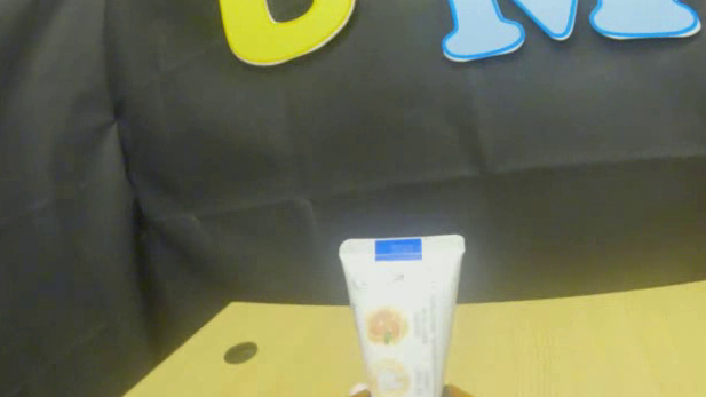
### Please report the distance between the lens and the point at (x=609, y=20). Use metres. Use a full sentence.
The camera sees the point at (x=609, y=20) at a depth of 0.332 m.

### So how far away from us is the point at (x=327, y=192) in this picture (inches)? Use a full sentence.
The point at (x=327, y=192) has a depth from the camera of 24.0 in.

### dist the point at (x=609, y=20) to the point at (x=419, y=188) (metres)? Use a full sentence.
From the point at (x=609, y=20) to the point at (x=419, y=188) it is 0.393 m.

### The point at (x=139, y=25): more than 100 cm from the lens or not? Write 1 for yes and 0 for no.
0

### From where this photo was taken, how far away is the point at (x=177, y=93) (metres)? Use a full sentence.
The z-distance from the camera to the point at (x=177, y=93) is 0.657 m.

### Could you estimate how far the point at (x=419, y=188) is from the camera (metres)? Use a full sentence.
The z-distance from the camera to the point at (x=419, y=188) is 0.538 m.

